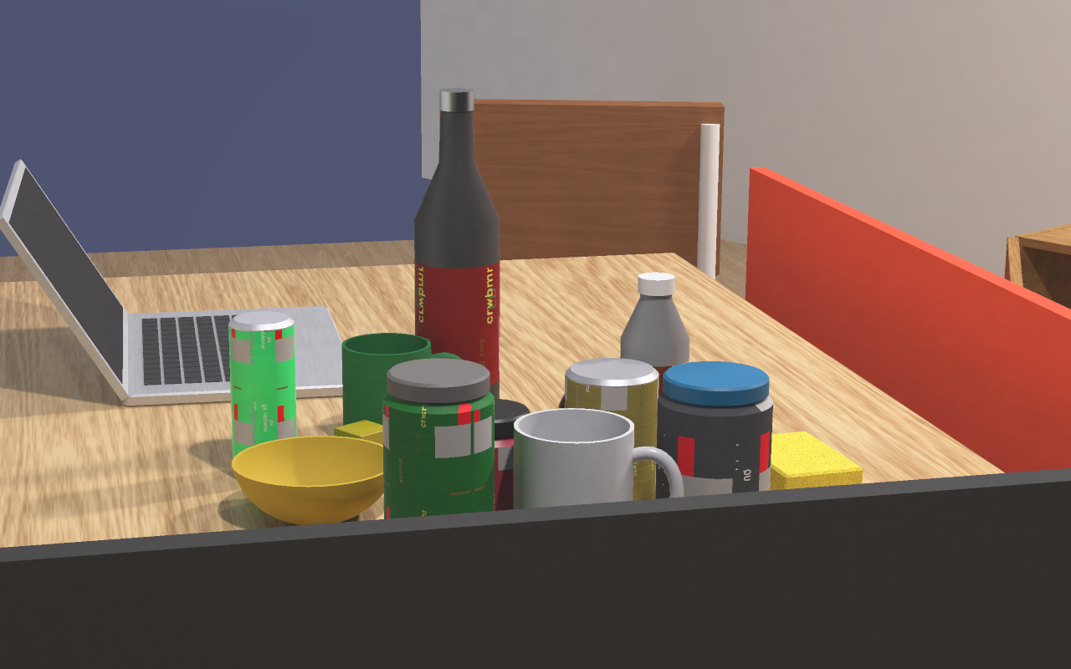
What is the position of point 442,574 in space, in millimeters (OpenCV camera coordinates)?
(-47, 121, 988)

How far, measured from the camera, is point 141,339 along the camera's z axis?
6.612 feet

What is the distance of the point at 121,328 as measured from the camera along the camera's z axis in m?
2.016

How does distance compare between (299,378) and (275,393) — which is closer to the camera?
(275,393)

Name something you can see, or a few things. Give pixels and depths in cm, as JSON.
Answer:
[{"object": "can", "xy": [262, 379], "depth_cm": 158.3}, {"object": "jar", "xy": [715, 428], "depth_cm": 141.6}]

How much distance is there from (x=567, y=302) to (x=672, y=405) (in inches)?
32.08

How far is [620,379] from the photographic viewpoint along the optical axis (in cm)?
151.4

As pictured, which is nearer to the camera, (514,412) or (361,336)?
(514,412)

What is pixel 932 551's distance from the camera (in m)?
1.052

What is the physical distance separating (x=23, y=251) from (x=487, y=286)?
42.1 cm

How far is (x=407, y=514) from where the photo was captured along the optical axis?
1.360m

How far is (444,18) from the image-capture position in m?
7.014

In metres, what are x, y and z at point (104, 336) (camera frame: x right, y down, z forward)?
(-0.414, 0.002, 1.880)

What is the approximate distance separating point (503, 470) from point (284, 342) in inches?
9.82

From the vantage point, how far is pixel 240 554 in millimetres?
960

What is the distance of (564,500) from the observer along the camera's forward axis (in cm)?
137.6

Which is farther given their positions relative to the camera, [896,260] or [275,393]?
[896,260]

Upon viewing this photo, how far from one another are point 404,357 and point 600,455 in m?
0.339
